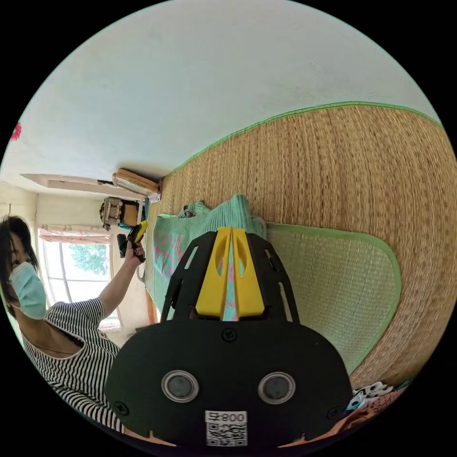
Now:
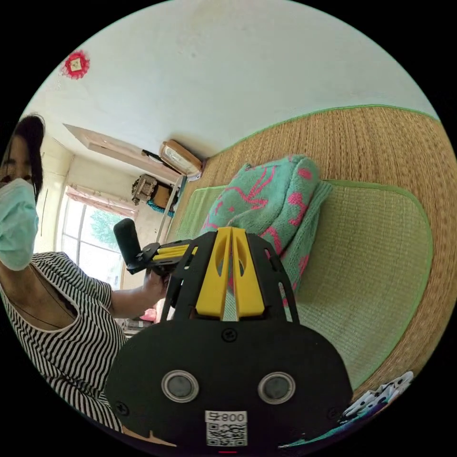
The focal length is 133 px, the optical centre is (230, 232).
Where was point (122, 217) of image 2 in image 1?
[98, 245]
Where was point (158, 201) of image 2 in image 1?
[128, 221]
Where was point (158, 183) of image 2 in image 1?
[123, 202]
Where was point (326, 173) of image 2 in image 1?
[281, 213]
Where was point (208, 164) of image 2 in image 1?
[164, 185]
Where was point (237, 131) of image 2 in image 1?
[183, 152]
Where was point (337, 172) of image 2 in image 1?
[293, 212]
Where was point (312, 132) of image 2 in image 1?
[264, 152]
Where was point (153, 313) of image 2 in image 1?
hidden
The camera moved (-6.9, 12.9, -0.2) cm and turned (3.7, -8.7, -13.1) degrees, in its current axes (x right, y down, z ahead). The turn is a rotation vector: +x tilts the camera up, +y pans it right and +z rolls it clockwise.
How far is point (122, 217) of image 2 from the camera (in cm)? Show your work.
In image 1: (98, 245)
Lens distortion: too large to triangulate
Depth by eye ~ 222.8 cm
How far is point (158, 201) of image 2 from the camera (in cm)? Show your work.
In image 1: (128, 221)
Lens distortion: too large to triangulate
Depth by eye ~ 209.0 cm
